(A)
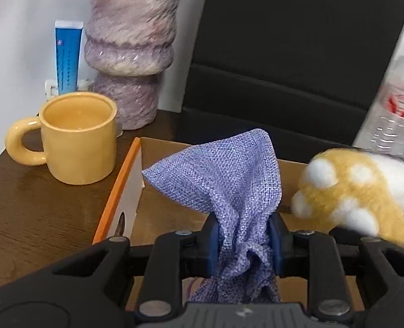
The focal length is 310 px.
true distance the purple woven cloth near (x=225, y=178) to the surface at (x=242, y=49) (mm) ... 248
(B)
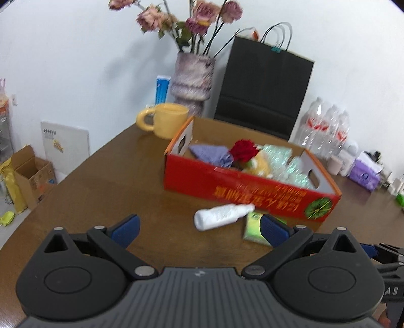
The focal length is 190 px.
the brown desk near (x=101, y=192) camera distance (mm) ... 280
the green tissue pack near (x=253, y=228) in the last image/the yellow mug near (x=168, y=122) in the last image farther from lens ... yellow mug
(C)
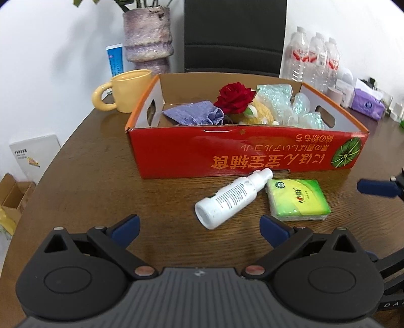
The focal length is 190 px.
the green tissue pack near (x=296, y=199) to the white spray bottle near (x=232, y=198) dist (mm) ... 69
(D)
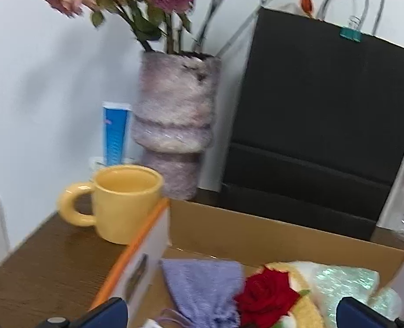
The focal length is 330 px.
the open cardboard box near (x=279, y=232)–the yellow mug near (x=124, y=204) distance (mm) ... 195
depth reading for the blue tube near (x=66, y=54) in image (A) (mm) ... 403
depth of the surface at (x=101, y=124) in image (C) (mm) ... 341
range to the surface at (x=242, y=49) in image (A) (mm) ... 354
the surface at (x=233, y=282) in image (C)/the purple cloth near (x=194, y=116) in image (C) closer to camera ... surface at (x=233, y=282) in image (C)
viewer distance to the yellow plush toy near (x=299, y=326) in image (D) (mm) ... 255
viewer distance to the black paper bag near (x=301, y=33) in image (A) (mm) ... 331
